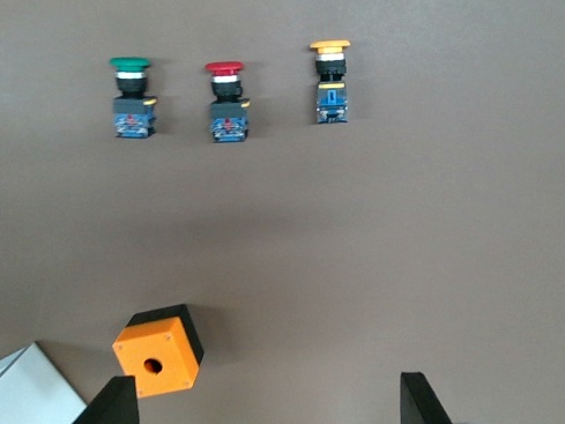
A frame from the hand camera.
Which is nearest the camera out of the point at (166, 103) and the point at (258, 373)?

point at (166, 103)

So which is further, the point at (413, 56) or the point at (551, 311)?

point at (551, 311)

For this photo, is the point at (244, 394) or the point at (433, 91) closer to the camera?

point at (433, 91)

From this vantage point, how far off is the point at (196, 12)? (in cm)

44.9

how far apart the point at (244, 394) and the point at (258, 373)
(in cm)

4.0

